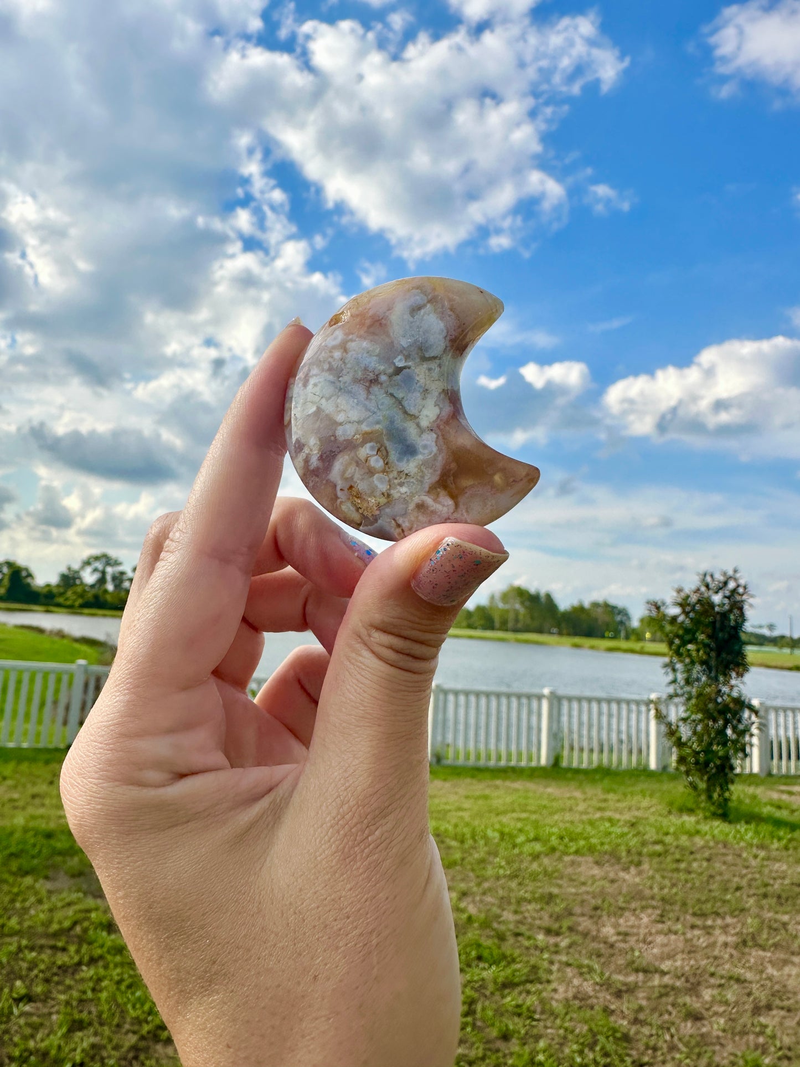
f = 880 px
Query: Looking at this photo, what's the depth of the flower agate stone near x=399, y=412?
Result: 16.5 centimeters.
Query: Estimate depth: pixel x=404, y=887.
Result: 14.9 centimeters.
Query: how about pixel x=196, y=776, is it farther than 20 centimeters from the camera
(yes/no)
Result: No.
Query: I want to know how far pixel x=419, y=298 is from the camera.
Result: 16.6 centimeters.
